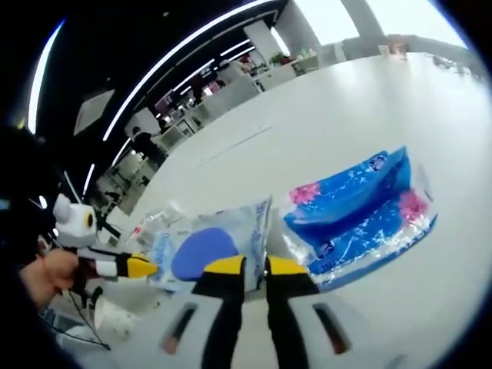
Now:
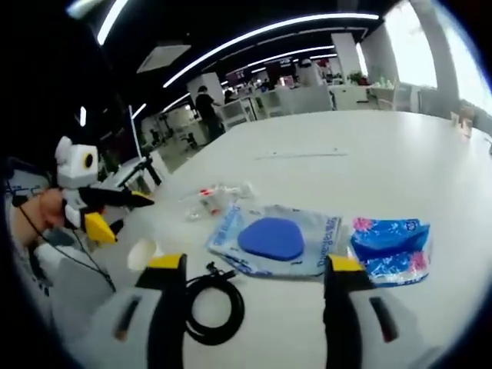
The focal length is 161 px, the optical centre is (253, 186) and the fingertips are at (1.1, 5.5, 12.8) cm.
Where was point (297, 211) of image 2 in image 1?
[220, 212]
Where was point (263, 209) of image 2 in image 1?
[190, 225]
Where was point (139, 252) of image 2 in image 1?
[99, 312]
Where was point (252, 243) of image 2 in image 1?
[184, 268]
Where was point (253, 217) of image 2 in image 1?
[181, 238]
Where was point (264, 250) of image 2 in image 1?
[195, 272]
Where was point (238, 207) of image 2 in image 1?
[167, 233]
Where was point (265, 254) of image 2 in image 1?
[197, 276]
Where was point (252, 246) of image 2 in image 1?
[184, 271]
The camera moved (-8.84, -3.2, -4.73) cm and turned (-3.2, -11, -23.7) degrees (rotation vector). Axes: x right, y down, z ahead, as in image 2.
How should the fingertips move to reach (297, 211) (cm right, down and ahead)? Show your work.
Same point in image 1: (220, 212)
Lens distortion: small
Corrected for the turn = (220, 212) rotated by (3.2, 11, 23.7) degrees = (245, 194)
Parallax in x = 245 - 297 = -52 px
Pixels from centre = 245 - 253 = -8 px
Depth = (focal length * move right - pixels from centre * move ahead) / parallax = (161 * (-8.84) - (-8) * (-4.73)) / (-52) = (-1423.24 - 37.84) / (-52) = -1461.08 / (-52) = 28.1 cm
Right of the camera = (x - centre x) * depth / focal length = (297 - 253) * 28.1 / 161 = 7.7 cm
Down from the camera = (y - centre y) * depth / focal length = (211 - 186) * 28.1 / 161 = 4.4 cm
From the fingertips = (right, down, depth) - fingertips = (7.7, 4.4, 28.1) - (1.1, 5.5, 12.8) = (6.6, -1.1, 15.3) cm
Between the fingers? no
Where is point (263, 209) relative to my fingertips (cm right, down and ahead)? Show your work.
Same point in image 1: (190, 225)
Lens distortion: too large to triangulate
Depth ~ 30.4 cm
Right of the camera = (x - centre x) * depth / focal length = (263 - 253) * 30.4 / 161 = 1.9 cm
Down from the camera = (y - centre y) * depth / focal length = (209 - 186) * 30.4 / 161 = 4.3 cm
From the fingertips = (right, down, depth) - fingertips = (1.9, 4.3, 30.4) - (1.1, 5.5, 12.8) = (0.8, -1.2, 17.6) cm
Between the fingers? no
